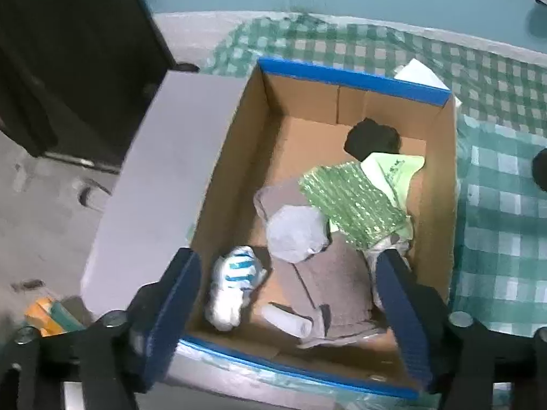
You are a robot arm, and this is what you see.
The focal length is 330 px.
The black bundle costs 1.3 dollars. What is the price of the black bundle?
1.3 dollars
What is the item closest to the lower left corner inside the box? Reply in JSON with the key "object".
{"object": "white and blue striped bundle"}
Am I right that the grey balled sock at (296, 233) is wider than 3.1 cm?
Yes.
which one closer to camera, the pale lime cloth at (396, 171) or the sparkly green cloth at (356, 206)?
sparkly green cloth
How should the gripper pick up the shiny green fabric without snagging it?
Pinch a fold gently and lift slowly.
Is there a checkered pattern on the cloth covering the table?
Yes, there is.
